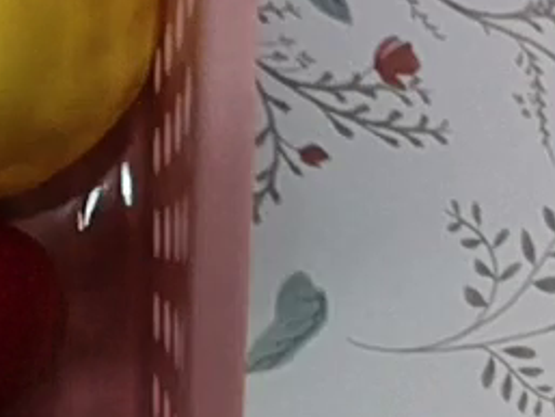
<question>which is deeper point (x=465, y=327) or point (x=113, y=405)</question>
<answer>point (x=465, y=327)</answer>
<question>distance from camera to point (x=98, y=59) in millimeters? Roughly is fine.</question>
<answer>103 mm</answer>
<question>How do point (x=223, y=83) and point (x=461, y=9) compare, which is closer to the camera?</question>
<answer>point (x=223, y=83)</answer>
<question>How far apart, point to point, are point (x=465, y=327) and point (x=461, y=9) in millimeters? Roughly is fine.</question>
<answer>77 mm</answer>
<question>Quick sanity check: point (x=325, y=24) more than 220 mm out from the camera? Answer yes or no.</question>
<answer>no</answer>
